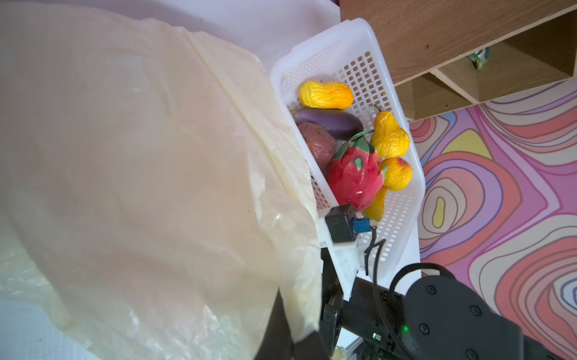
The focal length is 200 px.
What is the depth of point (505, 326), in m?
0.136
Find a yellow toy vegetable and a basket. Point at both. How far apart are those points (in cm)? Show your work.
Yellow toy vegetable: at (329, 95), depth: about 35.3 cm
Basket: at (339, 55), depth: about 35.7 cm
Difference across the image: about 7.0 cm
Depth difference = 35.7 - 35.3 = 0.4 cm
Total distance = sqrt(difference across the image^2 + depth difference^2) = sqrt(7.0^2 + 0.4^2) = 7.0 cm
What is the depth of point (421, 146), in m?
0.690
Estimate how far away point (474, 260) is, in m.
0.582
